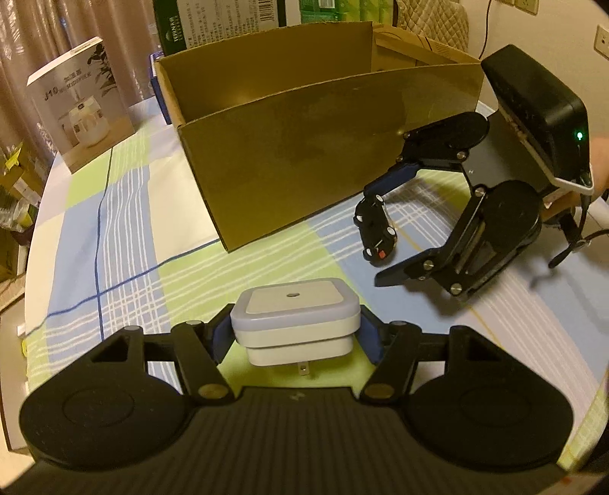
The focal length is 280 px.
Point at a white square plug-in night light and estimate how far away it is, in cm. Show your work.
Location: (296, 318)
Edge pixels: (233, 331), (361, 314)
Size in pixels = √((361 − 233)² + (331 − 314)²) = 129 px
Physical size ≈ 5.6 cm
Distance = focal length × physical size / size in pixels = 280 × 5.6 / 129 = 12.2 cm
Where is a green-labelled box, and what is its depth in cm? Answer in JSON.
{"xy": [213, 23], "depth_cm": 31.2}
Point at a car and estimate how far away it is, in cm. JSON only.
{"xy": [375, 232], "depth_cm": 22.6}
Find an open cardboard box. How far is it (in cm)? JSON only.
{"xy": [304, 140], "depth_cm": 19.4}
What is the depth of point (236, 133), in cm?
16.3
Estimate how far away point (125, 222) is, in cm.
27.5
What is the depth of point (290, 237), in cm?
25.1
